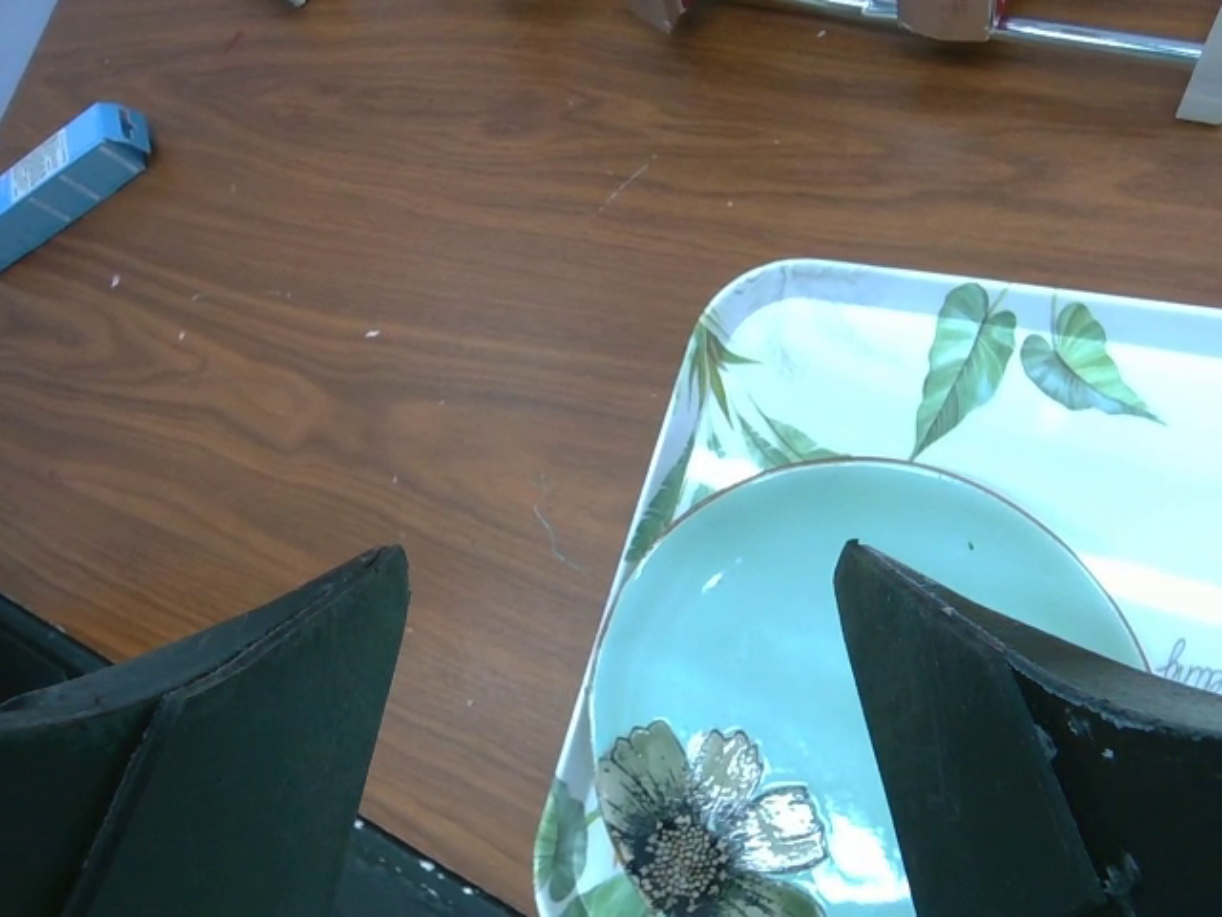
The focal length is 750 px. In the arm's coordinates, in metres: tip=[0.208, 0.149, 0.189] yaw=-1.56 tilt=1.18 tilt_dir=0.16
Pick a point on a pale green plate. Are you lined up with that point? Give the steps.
Pale green plate: pixel (722, 639)
Going straight down, the gripper lands at: (767, 622)
Gap right in the picture: about -0.019 m
Gap up in the picture: about -0.007 m
Picture right, in the arm's axes = (cos(yaw), sin(yaw)) = (cos(-1.56), sin(-1.56)) = (0.011, -1.000)
Picture up, in the arm's axes = (-sin(yaw), cos(yaw)) = (1.000, 0.011)
Move = gap right * picture right + gap up * picture up = -0.019 * (0.011, -1.000) + (-0.007) * (1.000, 0.011) = (-0.007, 0.019) m
Goal = tip + move = (0.208, 0.149) + (-0.007, 0.019) = (0.201, 0.168) m
Distance to move = sqrt((-0.007)^2 + 0.019^2) = 0.02025 m
Lined up (within 0.02 m)? 0.02025 >= 0.02, so no
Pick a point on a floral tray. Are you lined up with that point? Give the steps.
Floral tray: pixel (1062, 400)
Going straight down, the gripper lands at: (767, 622)
Gap right in the picture: about 0.117 m
Gap up in the picture: about 0.081 m
Picture right, in the arm's axes = (cos(yaw), sin(yaw)) = (cos(-1.56), sin(-1.56)) = (0.011, -1.000)
Picture up, in the arm's axes = (-sin(yaw), cos(yaw)) = (1.000, 0.011)
Move = gap right * picture right + gap up * picture up = 0.117 * (0.011, -1.000) + 0.081 * (1.000, 0.011) = (0.082, -0.116) m
Goal = tip + move = (0.208, 0.149) + (0.082, -0.116) = (0.290, 0.033) m
Distance to move = sqrt(0.082^2 + (-0.116)^2) = 0.142 m
Lined up (within 0.02 m)? 0.142 >= 0.02, so no
